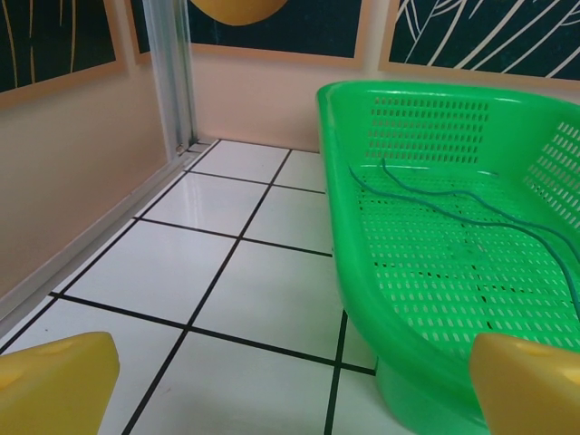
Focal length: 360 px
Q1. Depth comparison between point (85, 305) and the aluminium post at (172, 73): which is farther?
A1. The aluminium post at (172, 73), by depth.

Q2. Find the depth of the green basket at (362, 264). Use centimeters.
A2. Estimated at 14.5 cm.

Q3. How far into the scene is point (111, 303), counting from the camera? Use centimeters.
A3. It's 25.1 cm away.

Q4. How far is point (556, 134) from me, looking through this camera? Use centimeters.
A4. Depth: 34.4 cm.

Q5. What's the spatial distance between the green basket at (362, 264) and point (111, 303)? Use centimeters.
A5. Approximately 19.2 cm.

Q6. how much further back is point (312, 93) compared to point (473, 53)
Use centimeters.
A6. Just about 6.9 cm.

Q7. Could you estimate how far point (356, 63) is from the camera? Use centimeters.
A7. 43.8 cm, roughly.

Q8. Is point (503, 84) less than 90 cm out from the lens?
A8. yes

